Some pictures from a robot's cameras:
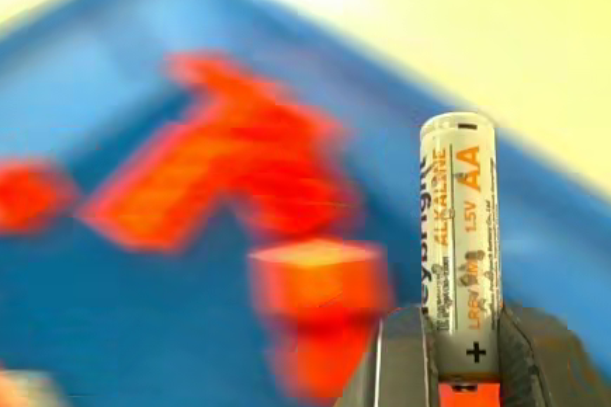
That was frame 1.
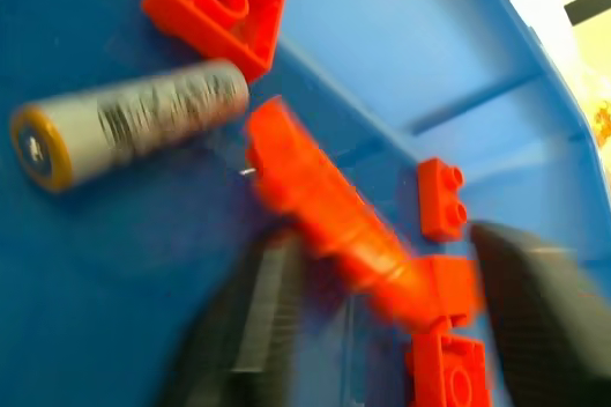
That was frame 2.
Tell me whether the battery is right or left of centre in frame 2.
left
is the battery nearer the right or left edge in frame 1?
right
